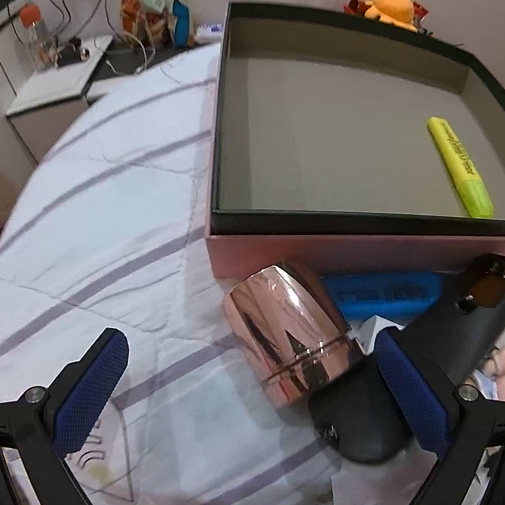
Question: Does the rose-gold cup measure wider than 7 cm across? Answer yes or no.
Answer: no

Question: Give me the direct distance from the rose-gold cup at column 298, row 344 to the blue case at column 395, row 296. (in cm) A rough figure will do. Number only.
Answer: 7

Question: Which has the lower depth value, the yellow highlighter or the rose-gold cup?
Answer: rose-gold cup

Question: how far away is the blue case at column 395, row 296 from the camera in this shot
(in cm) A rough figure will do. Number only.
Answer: 15

